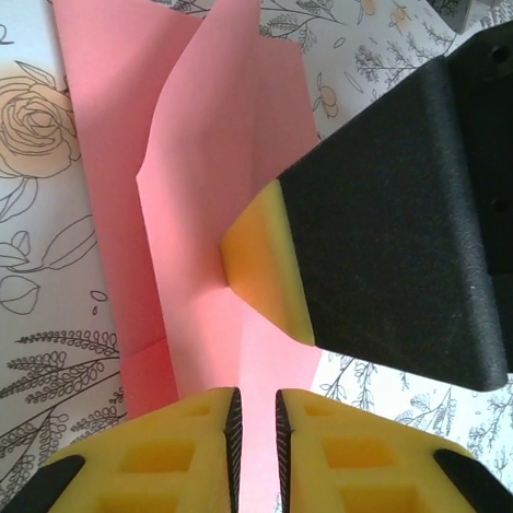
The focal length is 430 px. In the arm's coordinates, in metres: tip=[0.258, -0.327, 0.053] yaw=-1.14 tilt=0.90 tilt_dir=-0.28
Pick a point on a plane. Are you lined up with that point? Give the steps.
Plane: pixel (182, 152)
Going straight down, the gripper lands at: (184, 391)
Offset right in the picture ≈ -0.005 m
Offset up in the picture ≈ 0.068 m
Picture right, in the arm's axes = (cos(yaw), sin(yaw)) = (cos(-1.14), sin(-1.14)) = (0.418, -0.909)
Picture up, in the arm's axes = (-sin(yaw), cos(yaw)) = (0.909, 0.418)
Move = offset right × picture right + offset up × picture up = -0.005 × (0.418, -0.909) + 0.068 × (0.909, 0.418) = (0.060, 0.033) m
New position = tip + move = (0.258, -0.327) + (0.060, 0.033) = (0.318, -0.294) m
Length of the move = √(0.060² + 0.033²) = 0.068 m
Lined up (within 0.02 m)? 0.068 ≥ 0.02, so no
